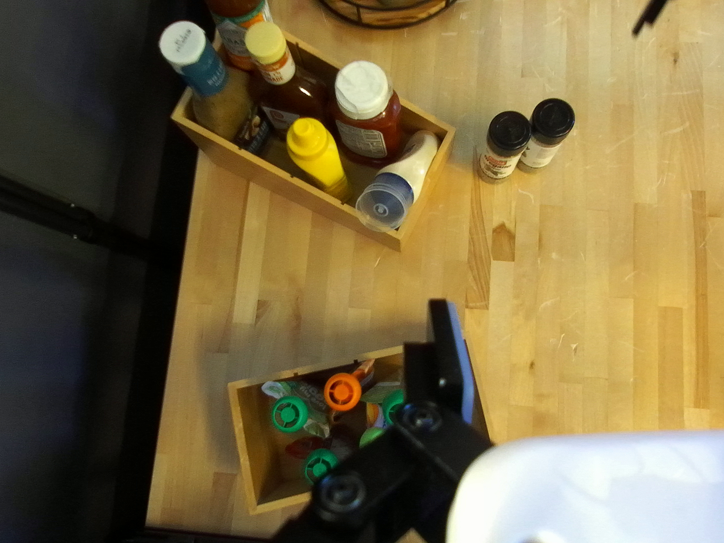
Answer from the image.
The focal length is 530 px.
Estimate depth: the yellow bottle seen at column 315, row 153. Answer in mm.
In camera coordinates, the yellow bottle seen at column 315, row 153 has a depth of 529 millimeters.
Give me the depth of the white-capped red jar seen at column 368, row 125. Answer in mm.
The range from the camera to the white-capped red jar seen at column 368, row 125 is 546 millimeters.
Is point column 557, row 468 nearer the camera than point column 711, row 406, or is it the reverse?
Point column 557, row 468 and point column 711, row 406 differ in depth, and the closer of them is point column 557, row 468.
